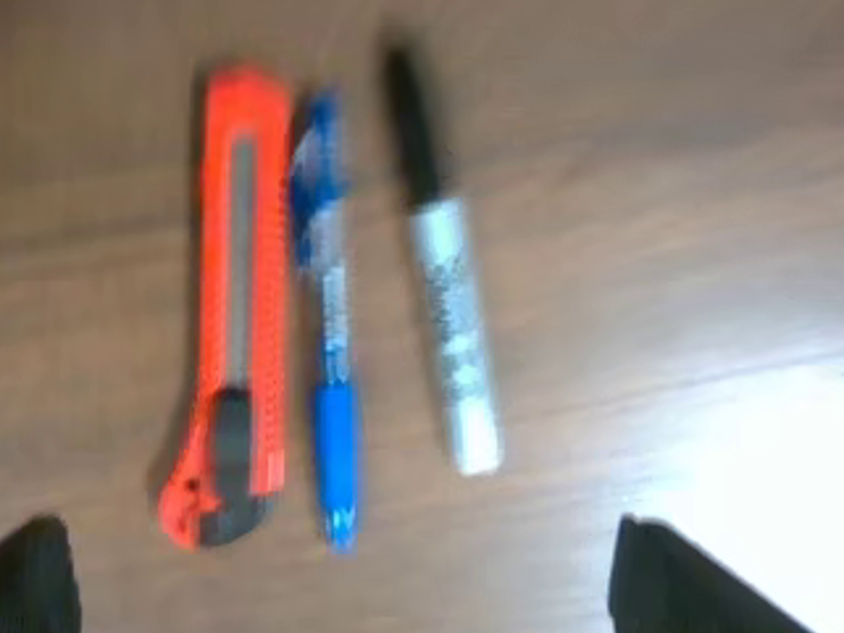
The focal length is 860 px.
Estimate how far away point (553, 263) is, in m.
0.271
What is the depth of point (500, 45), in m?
0.264
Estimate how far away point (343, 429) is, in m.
0.268
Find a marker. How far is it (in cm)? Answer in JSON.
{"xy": [437, 208], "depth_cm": 26.0}
